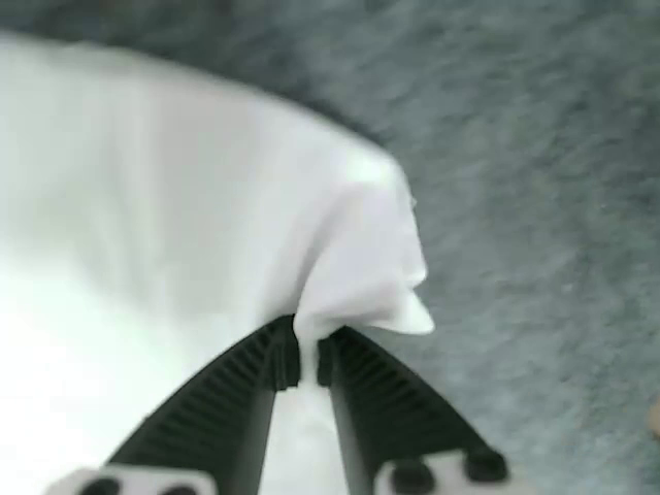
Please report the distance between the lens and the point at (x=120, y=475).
Roughly 72 mm.
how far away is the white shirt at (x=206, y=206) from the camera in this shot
Roughly 114 mm.
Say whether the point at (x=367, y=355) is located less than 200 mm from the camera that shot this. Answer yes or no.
Yes.
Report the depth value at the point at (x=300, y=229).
Roughly 117 mm.
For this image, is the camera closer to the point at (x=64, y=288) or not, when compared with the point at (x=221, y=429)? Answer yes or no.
No.
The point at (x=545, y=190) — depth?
Roughly 120 mm.
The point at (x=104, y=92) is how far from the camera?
Roughly 102 mm.
